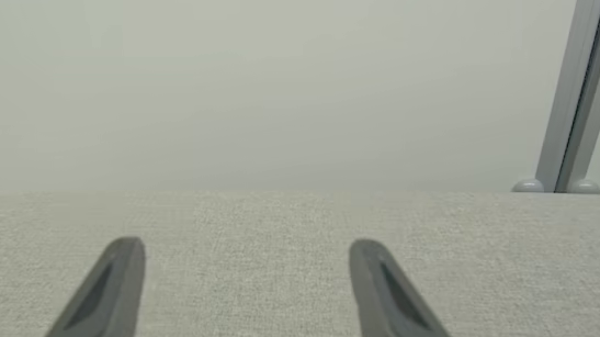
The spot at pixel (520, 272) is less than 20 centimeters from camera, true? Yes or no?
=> No.
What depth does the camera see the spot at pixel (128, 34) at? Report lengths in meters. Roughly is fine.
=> 0.69 meters.
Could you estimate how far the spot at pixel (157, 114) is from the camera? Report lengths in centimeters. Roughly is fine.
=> 73 centimeters.
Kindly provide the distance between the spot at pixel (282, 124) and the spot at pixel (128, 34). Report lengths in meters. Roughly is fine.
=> 0.23 meters.
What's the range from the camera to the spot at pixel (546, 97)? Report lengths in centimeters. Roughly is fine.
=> 70 centimeters.
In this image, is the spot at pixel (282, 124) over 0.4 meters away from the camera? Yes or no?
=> Yes.
